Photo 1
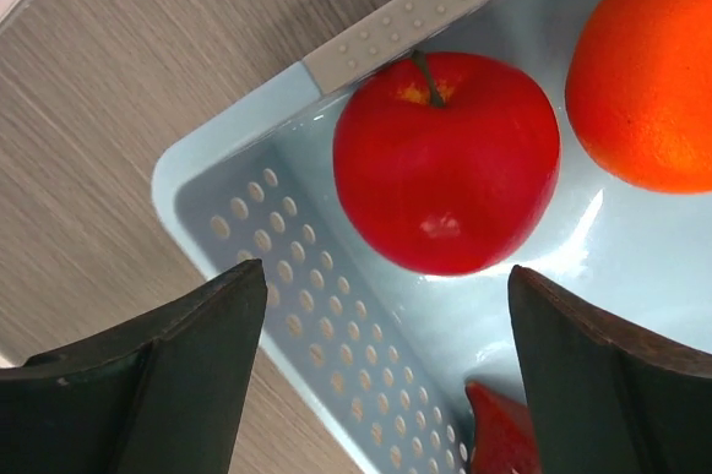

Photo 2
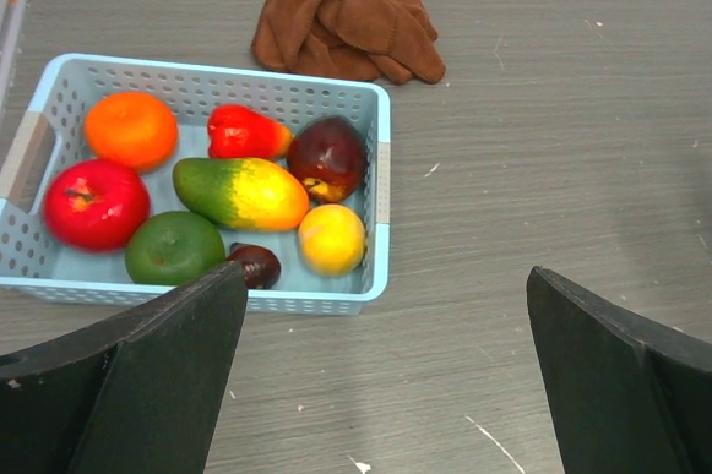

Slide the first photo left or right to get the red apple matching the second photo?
Left.
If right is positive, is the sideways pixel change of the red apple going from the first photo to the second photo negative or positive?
Negative.
